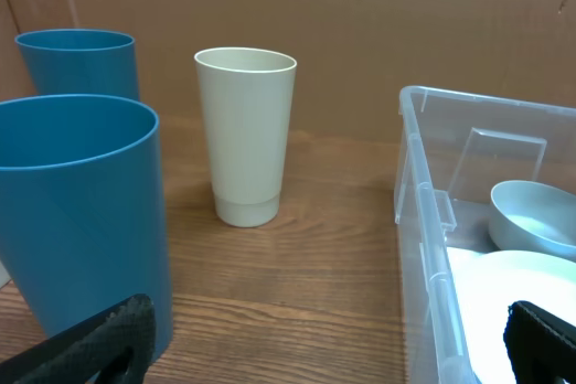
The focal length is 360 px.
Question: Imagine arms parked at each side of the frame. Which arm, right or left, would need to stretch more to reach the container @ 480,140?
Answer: left

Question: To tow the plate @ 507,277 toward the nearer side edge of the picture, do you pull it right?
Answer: yes

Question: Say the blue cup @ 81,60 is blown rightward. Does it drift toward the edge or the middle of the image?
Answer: the middle

